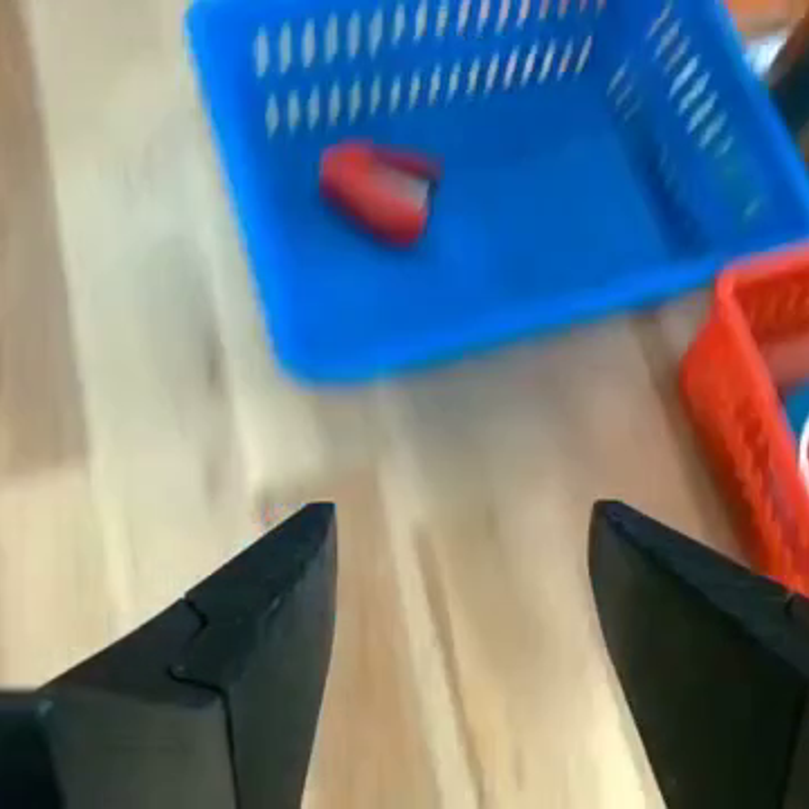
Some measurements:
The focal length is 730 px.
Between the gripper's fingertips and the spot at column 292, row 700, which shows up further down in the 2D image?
the spot at column 292, row 700
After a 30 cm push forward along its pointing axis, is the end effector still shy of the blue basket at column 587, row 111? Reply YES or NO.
NO
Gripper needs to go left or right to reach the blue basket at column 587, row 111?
right
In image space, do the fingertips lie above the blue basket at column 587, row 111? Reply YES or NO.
NO
